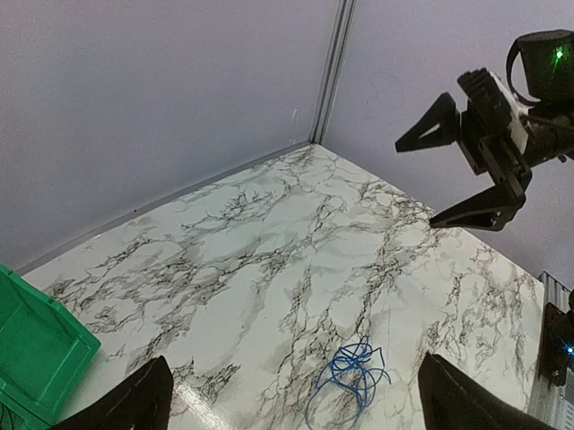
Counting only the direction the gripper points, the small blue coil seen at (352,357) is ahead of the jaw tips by 7.6 inches.
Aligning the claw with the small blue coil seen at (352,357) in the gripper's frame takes 3.0 inches to the right and 8.8 inches down.
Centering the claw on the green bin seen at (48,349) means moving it 12.3 inches to the left and 7.0 inches down.
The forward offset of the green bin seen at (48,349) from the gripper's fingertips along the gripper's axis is 4.7 inches.
